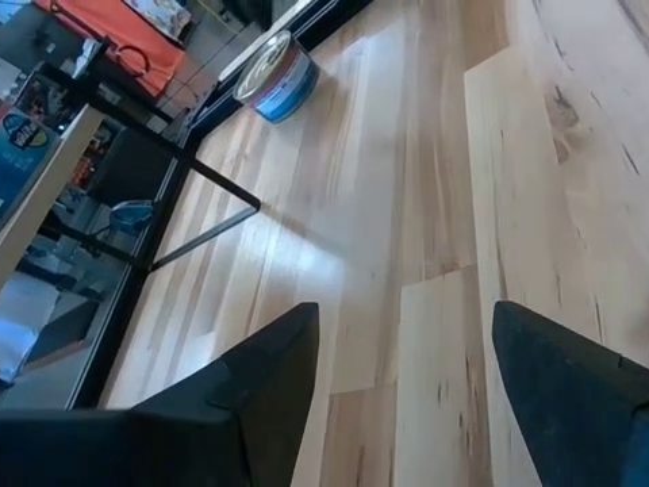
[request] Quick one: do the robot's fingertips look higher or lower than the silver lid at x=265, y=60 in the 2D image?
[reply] The robot's fingertips are lower in the 2D image.
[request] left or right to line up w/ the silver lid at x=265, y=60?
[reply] I'd say left.
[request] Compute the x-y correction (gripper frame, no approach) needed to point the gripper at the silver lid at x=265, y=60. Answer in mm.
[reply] Move 117 millimetres left and 82 millimetres up.
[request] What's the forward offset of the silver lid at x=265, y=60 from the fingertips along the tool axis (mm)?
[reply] Approximately 374 millimetres.
